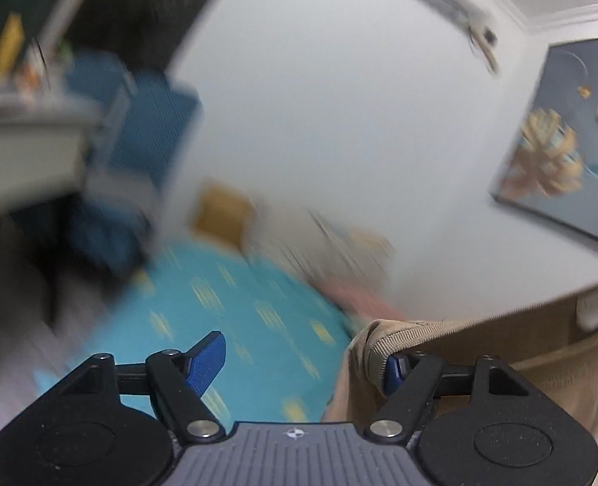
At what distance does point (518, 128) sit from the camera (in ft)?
3.729

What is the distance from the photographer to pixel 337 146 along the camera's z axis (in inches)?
52.83

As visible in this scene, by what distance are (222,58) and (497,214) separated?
135.1 centimetres

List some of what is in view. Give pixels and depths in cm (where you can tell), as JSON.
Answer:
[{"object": "teal sheet", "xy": [218, 306], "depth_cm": 81.7}, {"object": "tan garment", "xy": [482, 348]}]

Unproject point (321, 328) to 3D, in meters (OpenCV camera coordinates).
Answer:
(0.073, 0.277, 0.993)

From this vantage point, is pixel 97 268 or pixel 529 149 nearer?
pixel 529 149

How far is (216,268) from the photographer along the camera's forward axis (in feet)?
3.303

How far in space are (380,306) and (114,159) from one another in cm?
127.9

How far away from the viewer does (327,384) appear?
0.736 m

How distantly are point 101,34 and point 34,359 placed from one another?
59.83 inches

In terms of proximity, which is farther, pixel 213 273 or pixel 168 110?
pixel 168 110

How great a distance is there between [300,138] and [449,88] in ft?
2.629

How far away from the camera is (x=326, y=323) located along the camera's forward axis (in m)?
1.040

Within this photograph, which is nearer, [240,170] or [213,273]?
[213,273]

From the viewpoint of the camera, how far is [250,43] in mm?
1164

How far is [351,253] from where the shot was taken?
131.5cm

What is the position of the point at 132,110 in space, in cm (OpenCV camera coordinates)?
(-72.4, -59.3, 115.1)

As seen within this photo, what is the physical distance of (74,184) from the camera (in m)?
0.683
